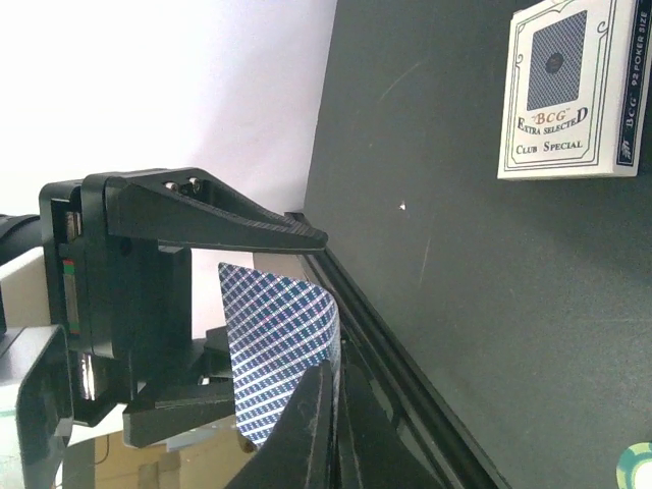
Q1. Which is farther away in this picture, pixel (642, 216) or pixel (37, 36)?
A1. My answer is pixel (37, 36).

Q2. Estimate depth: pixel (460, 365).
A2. Depth: 11.2 inches.

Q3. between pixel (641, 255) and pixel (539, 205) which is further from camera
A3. Pixel (539, 205) is more distant.

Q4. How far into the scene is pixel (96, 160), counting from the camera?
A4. Approximately 21.6 inches.

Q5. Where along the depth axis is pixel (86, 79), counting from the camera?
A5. 19.7 inches from the camera.

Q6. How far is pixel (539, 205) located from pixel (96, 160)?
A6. 21.7 inches or so.

